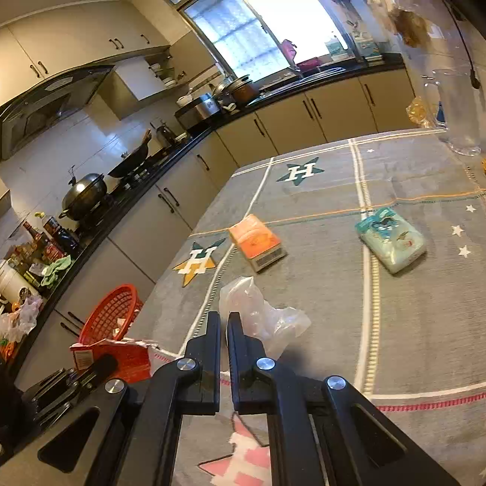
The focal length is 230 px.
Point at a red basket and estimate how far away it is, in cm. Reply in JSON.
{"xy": [122, 303], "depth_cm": 51.3}
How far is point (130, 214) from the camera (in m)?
1.01
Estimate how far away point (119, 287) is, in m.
0.49
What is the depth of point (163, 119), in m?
1.82
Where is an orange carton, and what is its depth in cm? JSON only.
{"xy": [257, 242], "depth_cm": 30.3}
